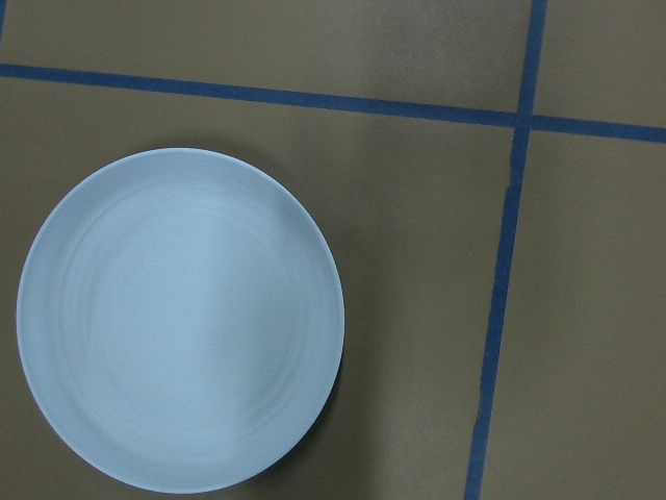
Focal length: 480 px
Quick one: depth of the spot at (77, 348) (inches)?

About 13.3 in.

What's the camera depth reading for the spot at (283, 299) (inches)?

About 13.0 in.

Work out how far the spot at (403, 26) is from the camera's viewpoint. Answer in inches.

About 13.1 in.

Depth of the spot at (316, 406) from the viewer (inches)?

About 12.3 in.

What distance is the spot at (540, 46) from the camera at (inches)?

About 12.7 in.

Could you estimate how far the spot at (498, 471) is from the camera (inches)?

About 12.6 in.

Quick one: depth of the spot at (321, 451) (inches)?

About 13.2 in.

